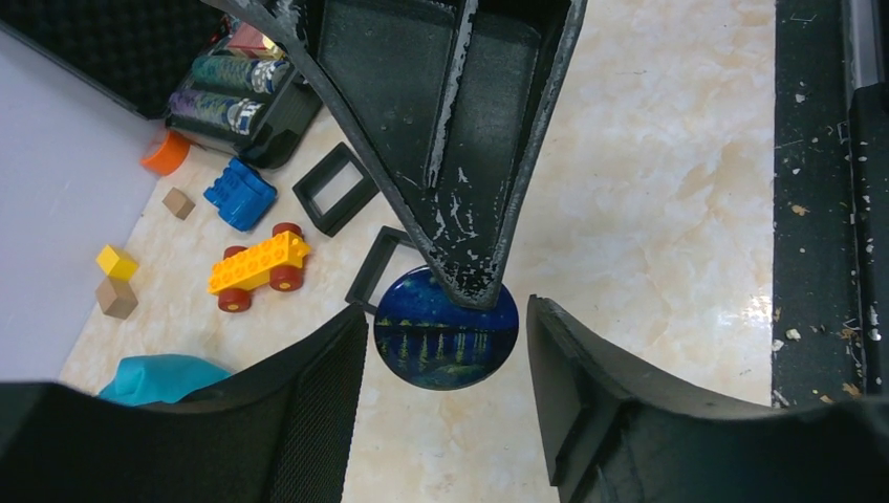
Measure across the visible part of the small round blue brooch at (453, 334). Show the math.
True size ≈ 4.3 cm
Opposite edges: (374, 315), (512, 349)
Size in pixels = √((512 − 374)² + (349 − 315)²) = 142 px
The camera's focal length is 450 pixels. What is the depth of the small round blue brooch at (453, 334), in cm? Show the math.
Distance = focal length × true size / size in pixels = 450 × 4.3 / 142 = 13.6 cm
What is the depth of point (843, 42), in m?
0.29
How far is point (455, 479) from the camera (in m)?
0.28
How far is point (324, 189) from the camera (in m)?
0.46
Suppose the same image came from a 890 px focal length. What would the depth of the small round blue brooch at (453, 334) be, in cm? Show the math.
Distance = focal length × true size / size in pixels = 890 × 4.3 / 142 = 27.0 cm
